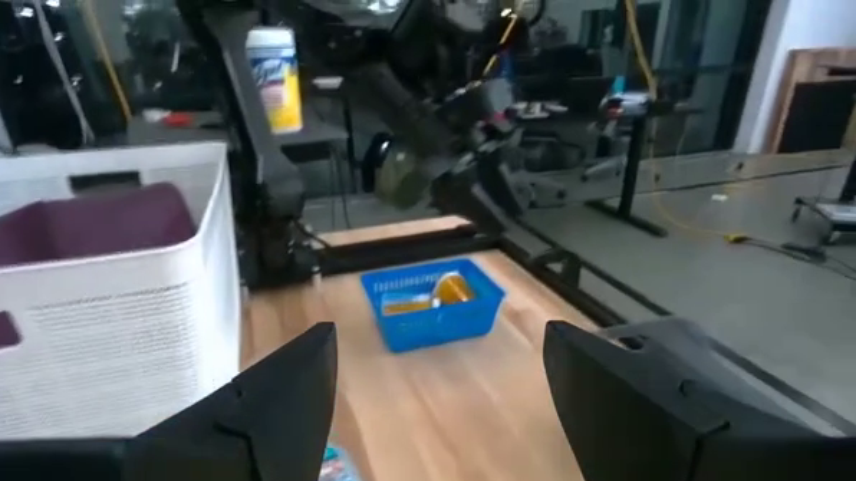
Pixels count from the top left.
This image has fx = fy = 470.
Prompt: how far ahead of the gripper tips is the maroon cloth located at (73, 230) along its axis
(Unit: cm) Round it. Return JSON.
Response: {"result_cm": 28}

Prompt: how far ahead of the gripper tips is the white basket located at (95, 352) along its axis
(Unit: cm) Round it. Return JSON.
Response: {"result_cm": 16}

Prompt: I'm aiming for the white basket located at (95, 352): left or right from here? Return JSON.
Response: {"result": "left"}

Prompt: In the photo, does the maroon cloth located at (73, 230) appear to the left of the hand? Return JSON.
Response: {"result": true}

